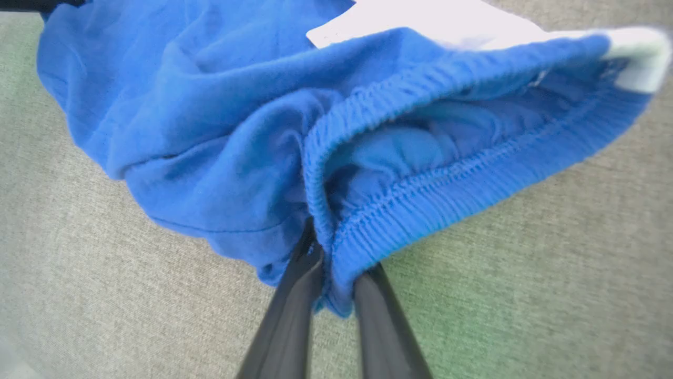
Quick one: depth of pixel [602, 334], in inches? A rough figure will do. 3 in
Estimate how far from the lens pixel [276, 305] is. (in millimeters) 62 mm
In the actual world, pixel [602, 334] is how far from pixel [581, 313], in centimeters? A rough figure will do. 1 cm
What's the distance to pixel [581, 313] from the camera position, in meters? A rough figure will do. 0.09 m
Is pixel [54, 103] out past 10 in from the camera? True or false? false
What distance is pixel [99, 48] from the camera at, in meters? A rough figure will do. 0.13 m
